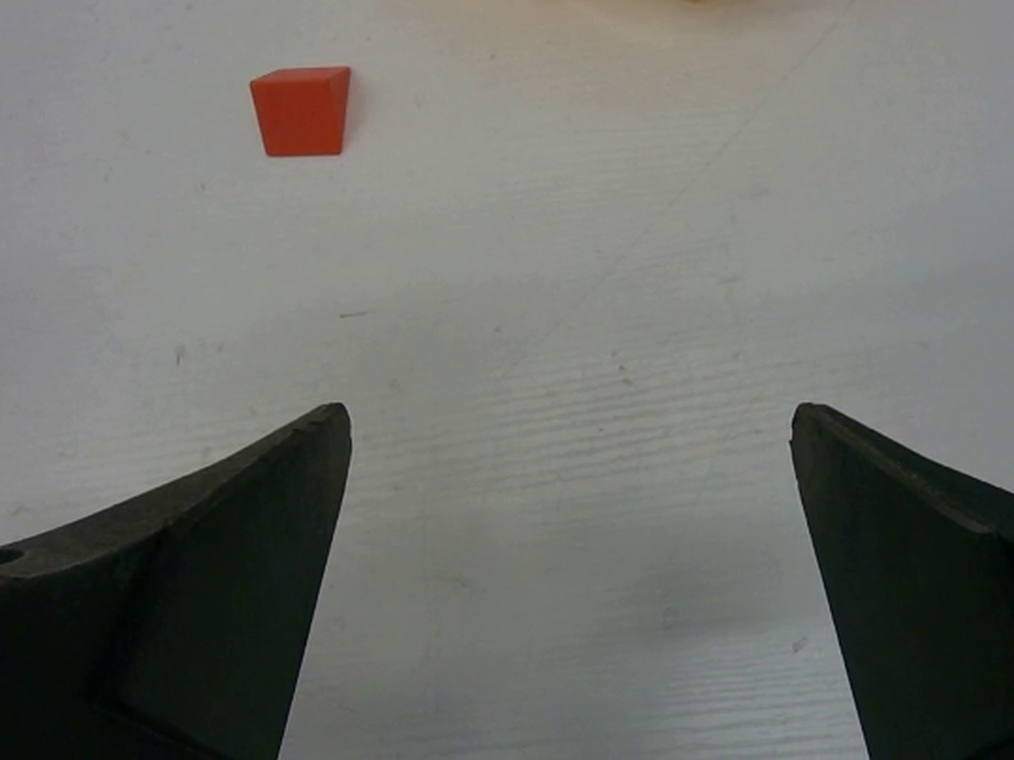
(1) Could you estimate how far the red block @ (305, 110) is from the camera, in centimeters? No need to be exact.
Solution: 27 centimeters.
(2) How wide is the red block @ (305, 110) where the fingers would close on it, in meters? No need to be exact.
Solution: 0.03 meters.
